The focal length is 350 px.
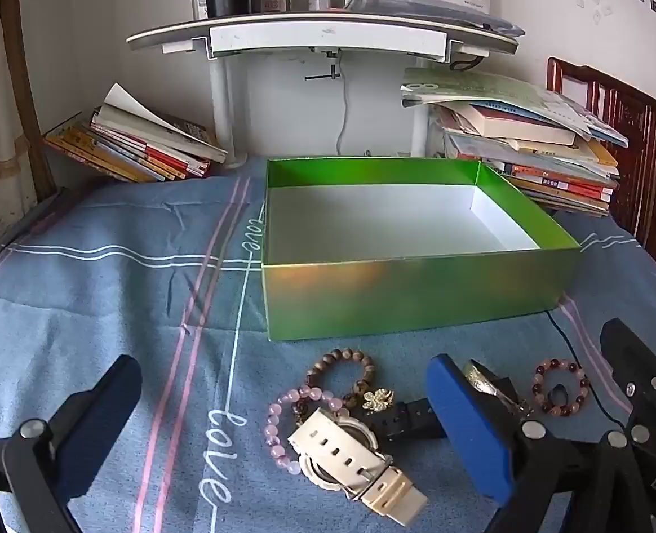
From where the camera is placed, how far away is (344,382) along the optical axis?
0.23 m

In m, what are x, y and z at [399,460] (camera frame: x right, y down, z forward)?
(0.047, 0.117, 0.184)

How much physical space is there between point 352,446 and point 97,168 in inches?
22.06

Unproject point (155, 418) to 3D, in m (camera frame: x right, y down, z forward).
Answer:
(-0.110, 0.102, 0.192)

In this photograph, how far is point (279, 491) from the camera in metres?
0.17

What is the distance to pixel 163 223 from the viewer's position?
0.40 m

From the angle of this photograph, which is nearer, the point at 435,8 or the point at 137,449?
the point at 137,449

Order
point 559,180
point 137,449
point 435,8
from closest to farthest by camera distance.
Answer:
point 137,449
point 435,8
point 559,180

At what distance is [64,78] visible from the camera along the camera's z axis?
0.44 m

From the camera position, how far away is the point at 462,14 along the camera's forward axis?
30.8 cm

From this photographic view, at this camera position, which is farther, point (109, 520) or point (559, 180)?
point (559, 180)

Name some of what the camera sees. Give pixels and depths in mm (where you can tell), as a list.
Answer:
- white shelf [322,33]: 285 mm
- cream watch [353,456]: 131 mm
- black strap [407,419]: 183 mm
- pink bead bracelet [273,433]
- empty green box [418,295]: 246 mm
- brown bead bracelet [342,368]

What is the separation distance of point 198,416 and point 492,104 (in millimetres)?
456

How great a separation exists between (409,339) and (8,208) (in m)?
0.55

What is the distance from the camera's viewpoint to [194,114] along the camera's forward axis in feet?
1.89

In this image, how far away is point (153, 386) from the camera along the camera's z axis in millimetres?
213

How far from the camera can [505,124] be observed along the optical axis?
0.38m

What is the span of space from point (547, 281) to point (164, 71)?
67.0 centimetres
